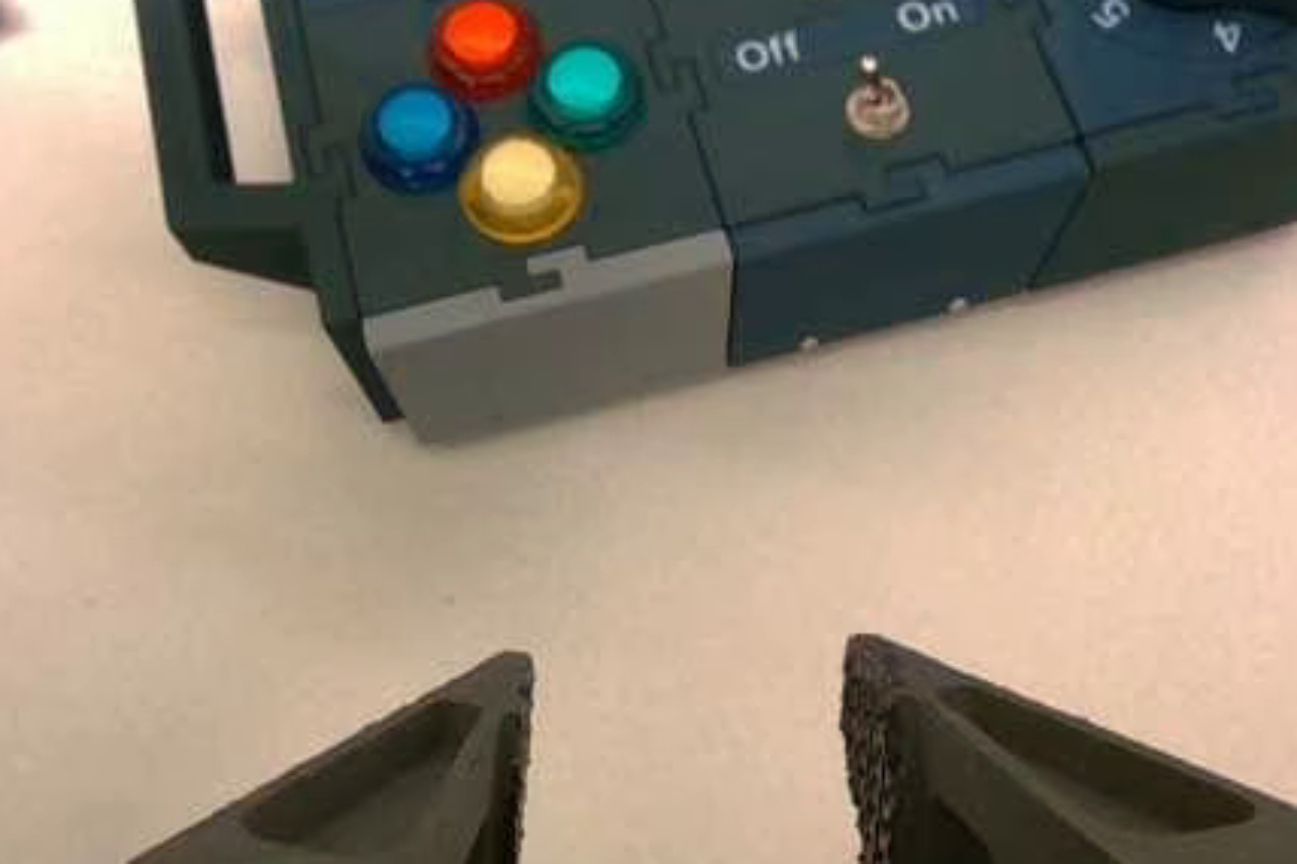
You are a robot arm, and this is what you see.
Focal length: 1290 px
The blue button seen at (422, 128) measures 27 mm across.
